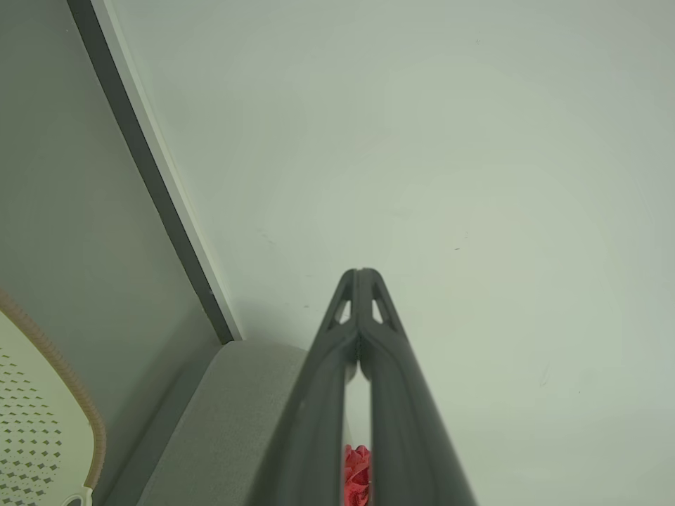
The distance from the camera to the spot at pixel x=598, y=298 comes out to 59.2 centimeters.
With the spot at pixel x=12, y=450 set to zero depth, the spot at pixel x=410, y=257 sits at 29.7 centimeters.
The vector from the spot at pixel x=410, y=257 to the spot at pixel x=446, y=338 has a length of 19.0 centimeters.
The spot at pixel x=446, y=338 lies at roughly 69.2 centimeters from the camera.
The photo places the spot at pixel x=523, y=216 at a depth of 58.5 centimeters.
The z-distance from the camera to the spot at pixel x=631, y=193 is 53.7 centimeters.
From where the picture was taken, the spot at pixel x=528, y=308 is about 63.3 centimeters away.
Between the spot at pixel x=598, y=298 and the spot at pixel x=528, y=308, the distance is 12.3 centimeters.
